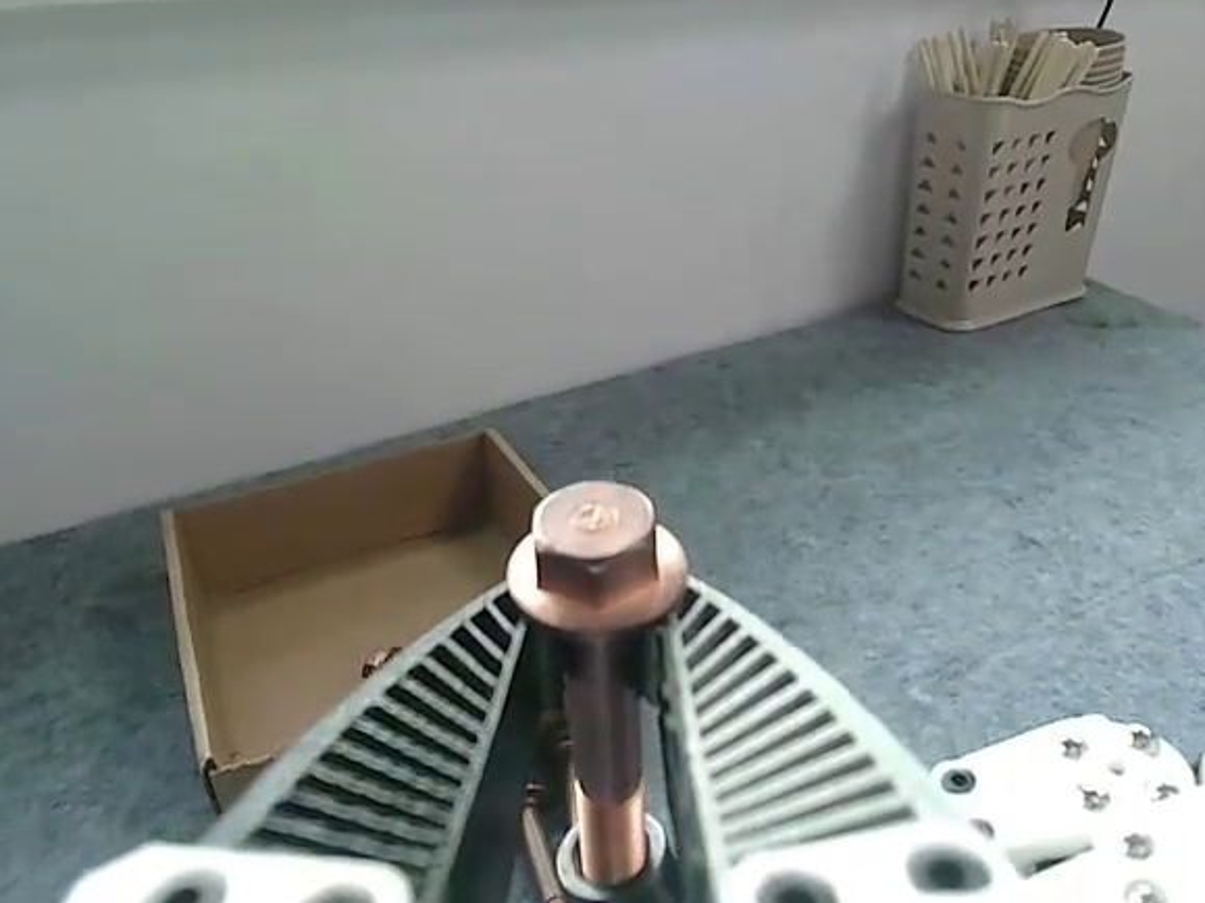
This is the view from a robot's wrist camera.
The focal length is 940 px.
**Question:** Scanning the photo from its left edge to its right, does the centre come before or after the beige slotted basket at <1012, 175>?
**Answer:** before

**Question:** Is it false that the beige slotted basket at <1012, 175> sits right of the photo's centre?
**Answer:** no

